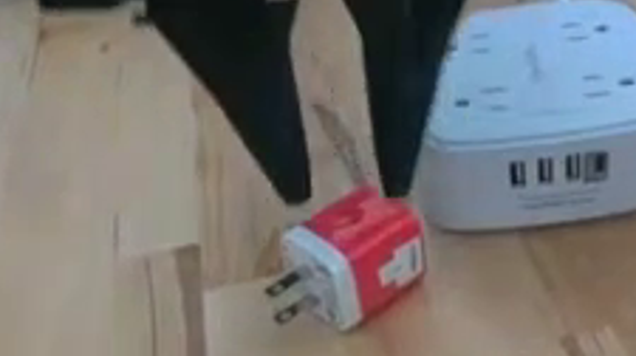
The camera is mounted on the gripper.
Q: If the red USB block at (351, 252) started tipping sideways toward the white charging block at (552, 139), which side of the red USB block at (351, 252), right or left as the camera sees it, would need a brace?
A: Right
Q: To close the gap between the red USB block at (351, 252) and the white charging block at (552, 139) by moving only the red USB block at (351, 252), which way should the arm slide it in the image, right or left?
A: Right
